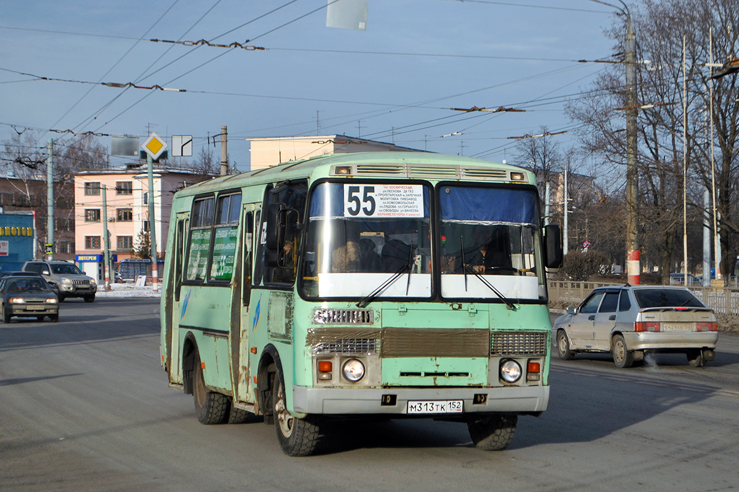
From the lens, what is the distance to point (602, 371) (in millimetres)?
16484

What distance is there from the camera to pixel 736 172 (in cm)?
4484

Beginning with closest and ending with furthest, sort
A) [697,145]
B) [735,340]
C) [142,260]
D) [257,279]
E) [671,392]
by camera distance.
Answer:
[257,279], [671,392], [735,340], [697,145], [142,260]

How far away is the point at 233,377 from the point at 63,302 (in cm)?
4001

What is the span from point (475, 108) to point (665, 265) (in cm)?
2710

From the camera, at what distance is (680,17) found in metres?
41.8

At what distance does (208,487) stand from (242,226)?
3142mm

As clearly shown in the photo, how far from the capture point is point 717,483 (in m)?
7.04

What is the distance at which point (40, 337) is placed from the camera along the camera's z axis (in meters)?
24.0

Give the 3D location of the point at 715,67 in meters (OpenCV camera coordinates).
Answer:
(14.94, -7.71, 38.84)

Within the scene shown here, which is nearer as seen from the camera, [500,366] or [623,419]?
[500,366]

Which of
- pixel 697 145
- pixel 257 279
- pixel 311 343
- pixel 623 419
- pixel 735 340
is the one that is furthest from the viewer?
pixel 697 145

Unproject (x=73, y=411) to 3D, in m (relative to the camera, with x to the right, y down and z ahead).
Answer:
(-3.75, 2.09, 11.40)

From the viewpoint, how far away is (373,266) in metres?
7.49

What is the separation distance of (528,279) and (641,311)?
935 cm

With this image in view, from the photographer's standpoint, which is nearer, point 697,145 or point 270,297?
point 270,297

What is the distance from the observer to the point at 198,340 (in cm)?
1032

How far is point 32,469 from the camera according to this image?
25.8ft

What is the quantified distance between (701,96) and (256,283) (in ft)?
122

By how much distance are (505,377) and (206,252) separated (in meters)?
4.17

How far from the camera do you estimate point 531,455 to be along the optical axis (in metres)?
8.19

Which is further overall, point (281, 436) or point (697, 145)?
point (697, 145)

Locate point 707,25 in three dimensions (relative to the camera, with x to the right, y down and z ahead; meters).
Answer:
(15.62, -10.20, 41.66)
